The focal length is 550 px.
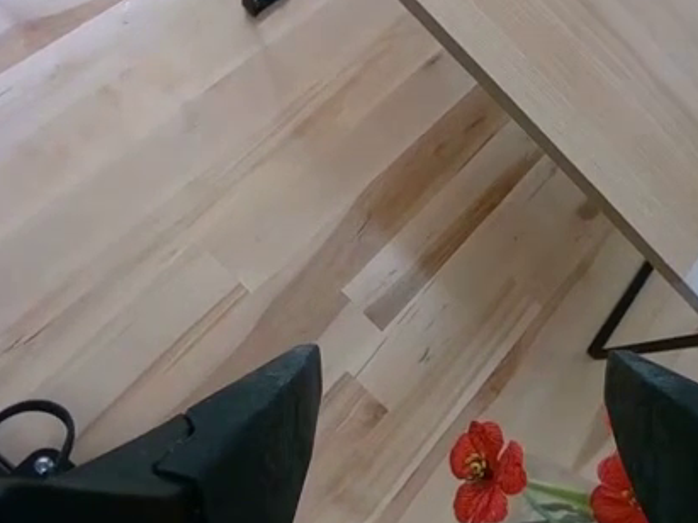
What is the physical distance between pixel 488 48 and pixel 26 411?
1.152ft

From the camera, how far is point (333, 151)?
440 mm

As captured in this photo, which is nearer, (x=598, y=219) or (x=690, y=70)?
(x=690, y=70)

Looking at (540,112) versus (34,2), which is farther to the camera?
(34,2)

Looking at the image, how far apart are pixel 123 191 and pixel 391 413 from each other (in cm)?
24.4

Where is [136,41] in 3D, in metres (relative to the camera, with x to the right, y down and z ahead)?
(-0.152, -0.160, 0.428)

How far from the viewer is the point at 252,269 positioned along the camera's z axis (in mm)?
406

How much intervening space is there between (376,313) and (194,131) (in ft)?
0.616

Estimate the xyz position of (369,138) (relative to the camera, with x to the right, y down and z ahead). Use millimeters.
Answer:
(18, -99, 449)

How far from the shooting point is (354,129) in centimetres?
44.8

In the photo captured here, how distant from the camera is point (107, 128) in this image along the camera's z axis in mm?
410

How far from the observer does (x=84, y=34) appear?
1.382 ft

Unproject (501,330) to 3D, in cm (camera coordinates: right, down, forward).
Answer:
(12.4, 5.6, 43.4)

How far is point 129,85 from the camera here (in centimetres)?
41.9

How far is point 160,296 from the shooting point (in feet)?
1.278

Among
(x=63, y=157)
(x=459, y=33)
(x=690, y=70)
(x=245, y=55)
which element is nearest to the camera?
(x=459, y=33)

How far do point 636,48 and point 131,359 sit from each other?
1.268 feet

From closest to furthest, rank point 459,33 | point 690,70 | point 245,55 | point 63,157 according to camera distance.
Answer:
1. point 459,33
2. point 690,70
3. point 63,157
4. point 245,55

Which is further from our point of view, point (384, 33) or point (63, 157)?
point (384, 33)

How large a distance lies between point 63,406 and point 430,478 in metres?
0.248

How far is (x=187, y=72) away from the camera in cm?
43.1

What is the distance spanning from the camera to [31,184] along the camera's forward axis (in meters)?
0.391

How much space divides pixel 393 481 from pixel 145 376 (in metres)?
0.184
